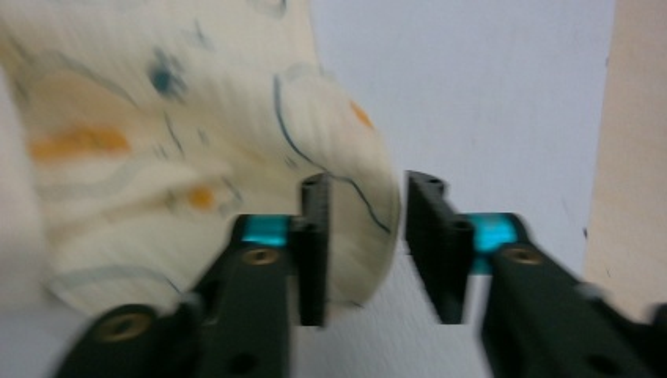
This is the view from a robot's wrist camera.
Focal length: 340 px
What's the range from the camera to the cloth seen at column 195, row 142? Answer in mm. The camera is 131 mm from the cloth seen at column 195, row 142.
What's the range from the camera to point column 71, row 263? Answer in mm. The camera is 103 mm from point column 71, row 263.
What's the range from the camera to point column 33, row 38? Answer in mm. The camera is 127 mm from point column 33, row 38.
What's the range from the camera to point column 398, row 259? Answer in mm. The camera is 129 mm from point column 398, row 259.
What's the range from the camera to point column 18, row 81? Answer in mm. The camera is 126 mm from point column 18, row 81.
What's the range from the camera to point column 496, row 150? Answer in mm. The camera is 170 mm from point column 496, row 150.
